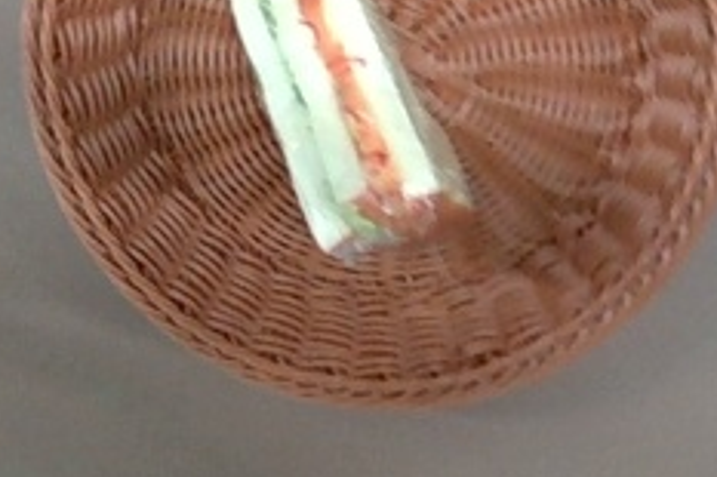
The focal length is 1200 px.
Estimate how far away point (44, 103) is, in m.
0.494
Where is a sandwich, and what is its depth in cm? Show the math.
Location: (376, 176)
Edge pixels: (270, 113), (396, 55)
Apparent size = sqrt((396 - 270)^2 + (113 - 55)^2) = 139 px
True size: about 5.3 cm
Distance = focal length * true size / apparent size = 1200 * 5.3 / 139 = 45.8 cm
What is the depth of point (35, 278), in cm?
56.8
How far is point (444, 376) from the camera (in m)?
0.518
